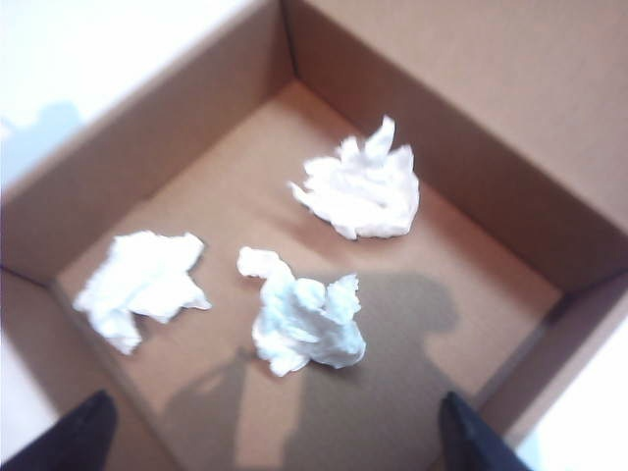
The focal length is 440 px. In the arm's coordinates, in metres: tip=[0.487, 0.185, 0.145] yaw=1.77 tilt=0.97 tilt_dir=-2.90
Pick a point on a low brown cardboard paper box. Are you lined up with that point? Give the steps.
Low brown cardboard paper box: pixel (492, 303)
Where the gripper would land if it went straight down: (316, 421)
Gap right in the picture ≈ 0.081 m
Gap up in the picture ≈ 0.052 m
Picture right, in the arm's axes = (cos(yaw), sin(yaw)) = (cos(1.77), sin(1.77)) = (-0.198, 0.980)
Picture up, in the arm's axes = (-sin(yaw), cos(yaw)) = (-0.980, -0.198)
Move = gap right × picture right + gap up × picture up = 0.081 × (-0.198, 0.980) + 0.052 × (-0.980, -0.198) = (-0.067, 0.069) m
Goal = tip + move = (0.487, 0.185) + (-0.067, 0.069) = (0.420, 0.254) m
Length of the move = √((-0.067)² + 0.069²) = 0.096 m
Lined up (within 0.02 m)? 0.096 ≥ 0.02, so no
